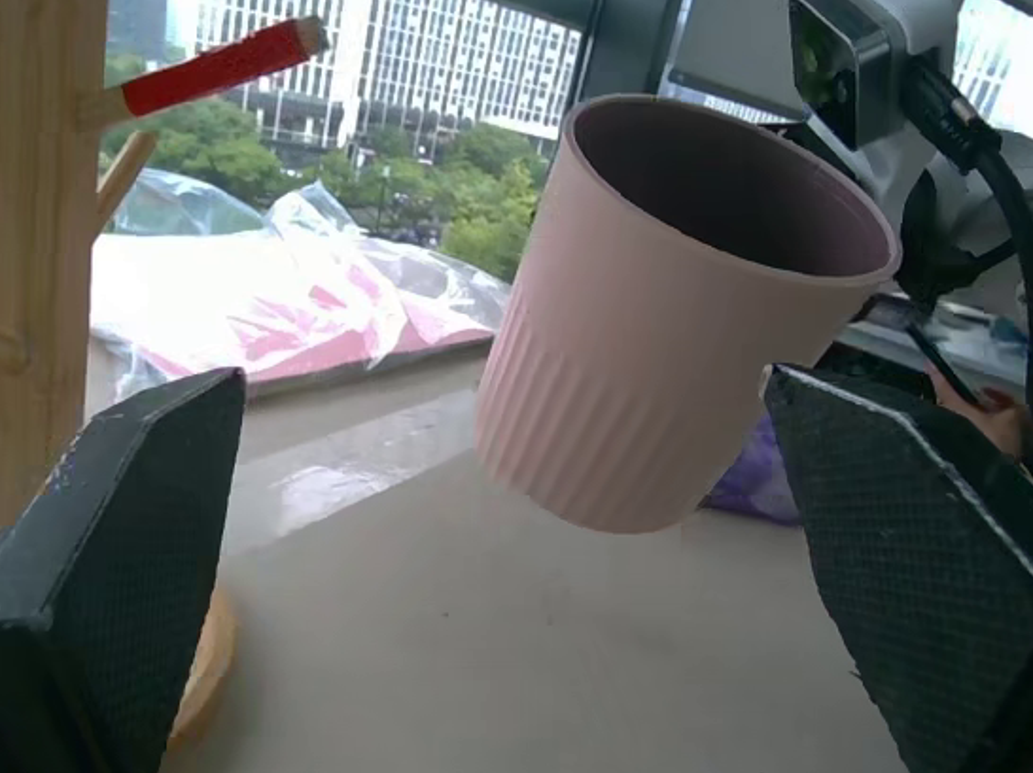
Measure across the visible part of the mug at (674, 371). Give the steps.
Physical span: about 12.1 cm
Edge pixels: (624, 531), (751, 125)
Span in pixels = sqrt((751 - 624)^2 + (531 - 125)^2) = 425 px
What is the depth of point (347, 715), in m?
0.24
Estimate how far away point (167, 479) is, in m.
0.07
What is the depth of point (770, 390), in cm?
10.0
